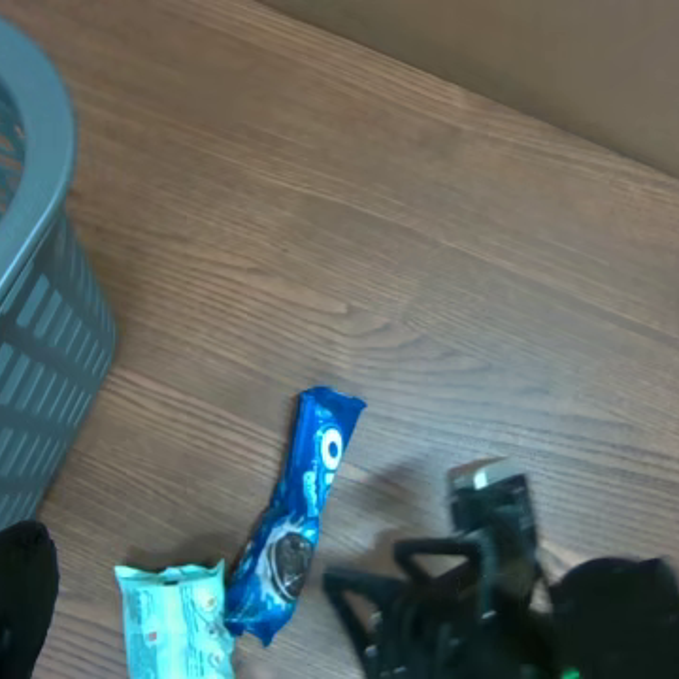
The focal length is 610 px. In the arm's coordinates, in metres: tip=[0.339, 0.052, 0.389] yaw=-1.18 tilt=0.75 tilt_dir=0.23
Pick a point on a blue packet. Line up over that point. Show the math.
Blue packet: at (278, 557)
Going straight down, the gripper lands at: (295, 527)
Gap right in the picture ~ -0.012 m
Gap up in the picture ~ -0.021 m
Picture right, in the arm's axes = (cos(yaw), sin(yaw)) = (cos(-1.18), sin(-1.18)) = (0.381, -0.925)
Picture up, in the arm's axes = (-sin(yaw), cos(yaw)) = (0.925, 0.381)
Move = gap right * picture right + gap up * picture up = -0.012 * (0.381, -0.925) + (-0.021) * (0.925, 0.381) = (-0.024, 0.003) m
Goal = tip + move = (0.339, 0.052) + (-0.024, 0.003) = (0.315, 0.055) m
Length of the move = sqrt((-0.024)**2 + 0.003**2) = 0.024 m
Lined up already (within 0.02 m)? 0.024 >= 0.02, so no
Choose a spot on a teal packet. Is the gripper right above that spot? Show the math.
Teal packet: at (172, 600)
Going straight down, the gripper lands at: (295, 527)
Gap right in the picture ~ -0.082 m
Gap up in the picture ~ -0.049 m
Picture right, in the arm's axes = (cos(yaw), sin(yaw)) = (cos(-1.18), sin(-1.18)) = (0.381, -0.925)
Picture up, in the arm's axes = (-sin(yaw), cos(yaw)) = (0.925, 0.381)
Move = gap right * picture right + gap up * picture up = -0.082 * (0.381, -0.925) + (-0.049) * (0.925, 0.381) = (-0.077, 0.057) m
Goal = tip + move = (0.339, 0.052) + (-0.077, 0.057) = (0.262, 0.109) m
Length of the move = sqrt((-0.077)**2 + 0.057**2) = 0.096 m
Lined up (within 0.02 m)? 0.096 >= 0.02, so no
